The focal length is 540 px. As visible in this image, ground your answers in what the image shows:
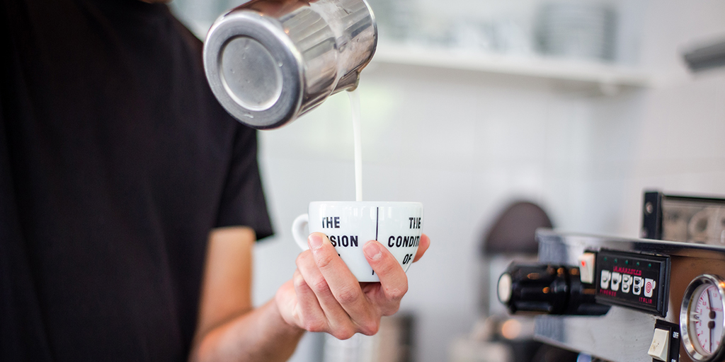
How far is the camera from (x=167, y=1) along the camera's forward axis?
32.9 inches

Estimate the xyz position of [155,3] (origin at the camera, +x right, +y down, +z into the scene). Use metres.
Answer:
(-0.32, -0.28, 0.84)

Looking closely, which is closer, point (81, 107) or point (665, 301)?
point (665, 301)

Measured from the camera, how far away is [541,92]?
2.20 metres

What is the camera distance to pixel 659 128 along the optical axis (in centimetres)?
177

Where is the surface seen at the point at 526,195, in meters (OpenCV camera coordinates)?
(0.65, 0.06, 2.14)

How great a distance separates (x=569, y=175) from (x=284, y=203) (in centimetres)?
117

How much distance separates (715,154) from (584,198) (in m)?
0.71

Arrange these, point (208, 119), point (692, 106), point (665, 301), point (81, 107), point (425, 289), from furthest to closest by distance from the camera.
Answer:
point (425, 289), point (692, 106), point (208, 119), point (81, 107), point (665, 301)

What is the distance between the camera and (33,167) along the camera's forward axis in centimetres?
72

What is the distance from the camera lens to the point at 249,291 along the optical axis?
969 millimetres

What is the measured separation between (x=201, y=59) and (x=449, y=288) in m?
1.45

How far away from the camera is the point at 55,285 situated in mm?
721

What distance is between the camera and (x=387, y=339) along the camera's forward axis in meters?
1.74

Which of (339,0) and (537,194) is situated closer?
(339,0)

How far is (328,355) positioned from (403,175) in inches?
29.3

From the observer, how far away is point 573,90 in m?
2.13

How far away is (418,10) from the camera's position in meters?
2.06

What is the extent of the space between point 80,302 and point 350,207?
478mm

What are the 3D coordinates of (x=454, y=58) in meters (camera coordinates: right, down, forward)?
(0.31, -0.41, 1.79)

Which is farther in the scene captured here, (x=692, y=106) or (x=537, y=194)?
(x=537, y=194)

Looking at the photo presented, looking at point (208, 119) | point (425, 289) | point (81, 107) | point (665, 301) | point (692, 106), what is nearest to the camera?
point (665, 301)

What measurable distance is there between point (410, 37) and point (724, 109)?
3.11ft
